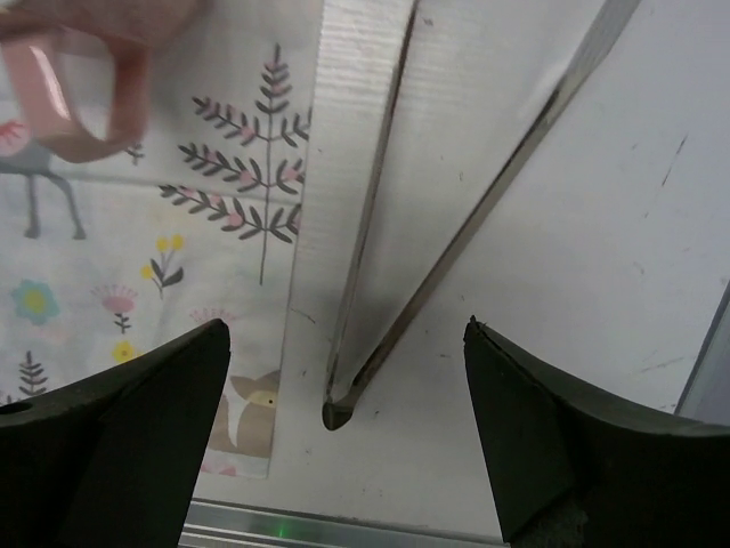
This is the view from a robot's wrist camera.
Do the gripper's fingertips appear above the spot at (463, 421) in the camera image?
Yes
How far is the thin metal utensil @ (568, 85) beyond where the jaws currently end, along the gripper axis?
12.9 centimetres
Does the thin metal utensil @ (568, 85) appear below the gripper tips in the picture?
No
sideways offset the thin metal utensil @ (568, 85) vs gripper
Right 10.4 centimetres
